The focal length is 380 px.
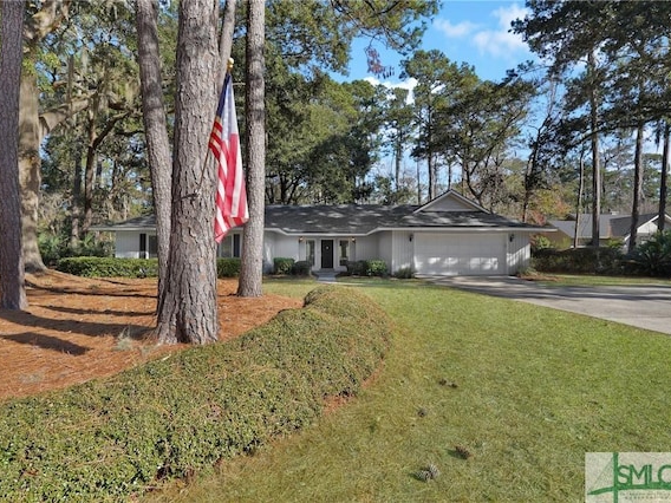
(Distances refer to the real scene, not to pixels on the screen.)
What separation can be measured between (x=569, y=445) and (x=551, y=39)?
1766cm

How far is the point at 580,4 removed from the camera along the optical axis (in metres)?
14.1

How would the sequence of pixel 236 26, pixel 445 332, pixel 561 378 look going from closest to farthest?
1. pixel 561 378
2. pixel 445 332
3. pixel 236 26

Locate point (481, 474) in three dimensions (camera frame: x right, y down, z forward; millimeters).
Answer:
(1082, 1654, 2863)

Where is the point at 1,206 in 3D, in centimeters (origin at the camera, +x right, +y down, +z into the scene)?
(-555, -76, 625)

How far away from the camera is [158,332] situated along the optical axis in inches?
174

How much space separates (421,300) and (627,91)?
12.9 m

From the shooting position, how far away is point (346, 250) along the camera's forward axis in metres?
20.5

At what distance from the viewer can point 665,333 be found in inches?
262

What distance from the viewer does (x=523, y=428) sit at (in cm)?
355

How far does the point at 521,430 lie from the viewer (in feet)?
11.5

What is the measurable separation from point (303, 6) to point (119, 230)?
1289cm

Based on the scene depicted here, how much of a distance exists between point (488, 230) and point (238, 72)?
1281 centimetres

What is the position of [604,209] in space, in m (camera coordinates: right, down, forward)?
(37.47, -5.86, 54.10)

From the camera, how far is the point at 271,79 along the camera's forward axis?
14626mm

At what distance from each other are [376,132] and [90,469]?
30298 millimetres

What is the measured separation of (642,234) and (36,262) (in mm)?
44252

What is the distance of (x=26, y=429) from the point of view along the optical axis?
2158mm

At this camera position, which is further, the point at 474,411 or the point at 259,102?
the point at 259,102

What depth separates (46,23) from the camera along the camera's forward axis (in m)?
10.7

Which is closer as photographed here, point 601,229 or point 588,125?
point 588,125

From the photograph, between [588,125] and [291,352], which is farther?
[588,125]

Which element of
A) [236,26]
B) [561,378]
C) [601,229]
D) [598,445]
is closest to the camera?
[598,445]
